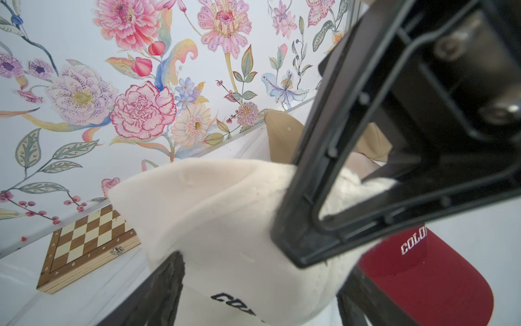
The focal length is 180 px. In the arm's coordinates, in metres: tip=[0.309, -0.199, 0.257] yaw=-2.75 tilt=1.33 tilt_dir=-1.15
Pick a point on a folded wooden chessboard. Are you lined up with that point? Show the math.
Folded wooden chessboard: at (87, 245)
Going straight down, the gripper lands: below the picture
Error right in the picture ≈ -0.361 m
Error up in the picture ≈ 0.126 m
Picture right, in the arm's axes = (cos(yaw), sin(yaw)) = (cos(-2.75), sin(-2.75)) = (-0.924, -0.382)
Picture up, in the arm's axes = (-sin(yaw), cos(yaw)) = (0.382, -0.924)
Move = error right · picture right + error up · picture up = -0.361 · (-0.924, -0.382) + 0.126 · (0.382, -0.924) = (0.382, 0.021) m
Target = tip + move = (0.309, -0.199) + (0.382, 0.021) = (0.691, -0.178) m
Length of the move = √(0.382² + 0.021²) = 0.383 m
Lined up (within 0.02 m)? 0.383 ≥ 0.02, so no
